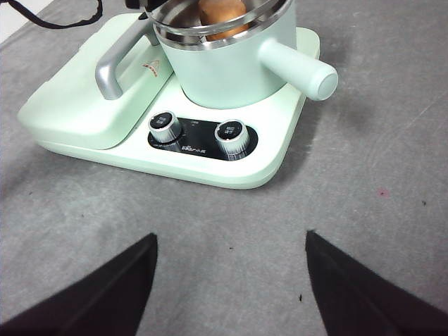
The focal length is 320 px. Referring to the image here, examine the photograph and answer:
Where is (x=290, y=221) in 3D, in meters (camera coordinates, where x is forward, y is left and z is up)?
(0.325, -0.068, -0.054)

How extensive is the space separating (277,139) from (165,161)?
123mm

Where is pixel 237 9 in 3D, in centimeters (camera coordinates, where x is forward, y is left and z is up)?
(34.4, -1.4, 17.1)

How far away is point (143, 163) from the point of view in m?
0.363

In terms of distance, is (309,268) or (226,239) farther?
(226,239)

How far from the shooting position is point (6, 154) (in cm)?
53.3

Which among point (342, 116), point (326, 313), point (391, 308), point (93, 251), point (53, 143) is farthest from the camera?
point (53, 143)

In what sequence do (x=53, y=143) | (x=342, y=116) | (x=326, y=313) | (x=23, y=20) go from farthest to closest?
(x=23, y=20) → (x=53, y=143) → (x=342, y=116) → (x=326, y=313)

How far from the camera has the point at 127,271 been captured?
95mm

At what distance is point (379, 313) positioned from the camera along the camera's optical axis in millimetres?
71

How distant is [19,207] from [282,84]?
388mm

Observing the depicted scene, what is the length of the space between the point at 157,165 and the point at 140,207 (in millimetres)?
66

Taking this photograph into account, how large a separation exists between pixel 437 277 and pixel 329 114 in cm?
21.5

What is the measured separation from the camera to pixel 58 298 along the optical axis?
7.9 centimetres

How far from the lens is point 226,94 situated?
35.5 centimetres

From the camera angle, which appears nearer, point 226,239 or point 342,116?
point 226,239

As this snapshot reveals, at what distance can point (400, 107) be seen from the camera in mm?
377

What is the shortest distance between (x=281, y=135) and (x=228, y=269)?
145mm

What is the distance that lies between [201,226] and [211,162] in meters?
0.073

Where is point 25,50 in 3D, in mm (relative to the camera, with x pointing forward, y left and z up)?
(788, 488, 289)

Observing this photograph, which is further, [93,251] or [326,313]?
[93,251]

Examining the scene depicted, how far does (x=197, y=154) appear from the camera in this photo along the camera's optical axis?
13.40 inches

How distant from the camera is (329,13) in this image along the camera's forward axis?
0.541 metres
